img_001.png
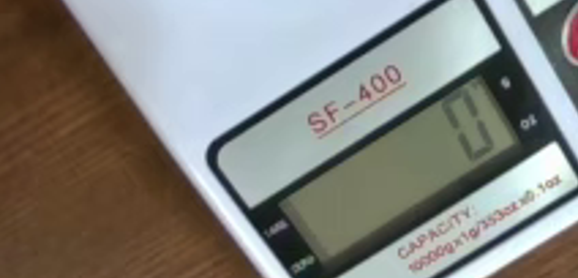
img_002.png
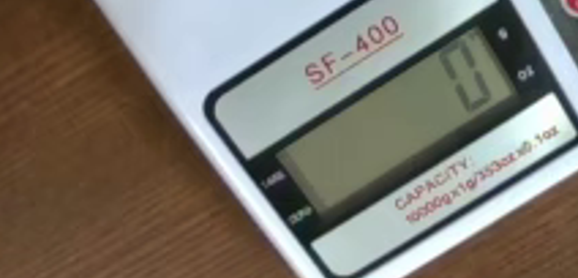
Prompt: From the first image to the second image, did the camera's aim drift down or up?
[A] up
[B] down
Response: [B]

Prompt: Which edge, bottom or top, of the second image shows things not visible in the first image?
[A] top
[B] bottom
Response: [B]

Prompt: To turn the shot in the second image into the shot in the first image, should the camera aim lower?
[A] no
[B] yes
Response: [A]

